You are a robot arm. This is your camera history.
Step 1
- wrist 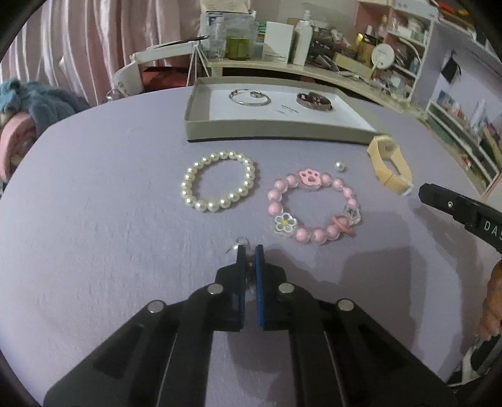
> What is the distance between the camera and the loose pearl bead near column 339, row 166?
about 191mm
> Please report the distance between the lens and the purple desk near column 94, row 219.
about 134mm
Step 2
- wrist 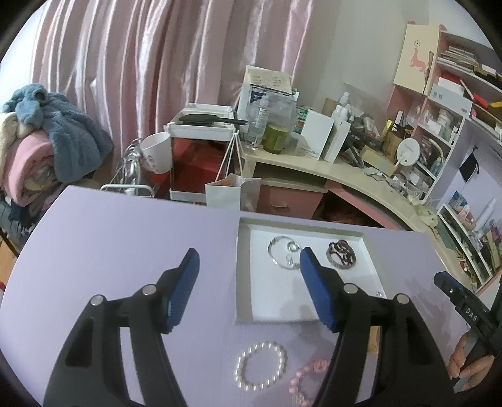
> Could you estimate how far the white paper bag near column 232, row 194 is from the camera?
about 608mm
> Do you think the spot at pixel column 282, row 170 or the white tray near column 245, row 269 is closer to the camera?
the white tray near column 245, row 269
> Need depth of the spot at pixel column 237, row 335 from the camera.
about 211mm
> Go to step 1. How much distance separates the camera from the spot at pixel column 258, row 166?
about 187mm
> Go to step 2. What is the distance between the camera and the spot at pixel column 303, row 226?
about 372mm
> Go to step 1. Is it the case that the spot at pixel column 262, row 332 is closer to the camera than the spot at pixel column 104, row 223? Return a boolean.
true
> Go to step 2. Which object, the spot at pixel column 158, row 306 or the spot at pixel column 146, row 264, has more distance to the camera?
the spot at pixel column 146, row 264
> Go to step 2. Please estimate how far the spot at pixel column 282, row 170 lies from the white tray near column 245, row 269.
about 549mm
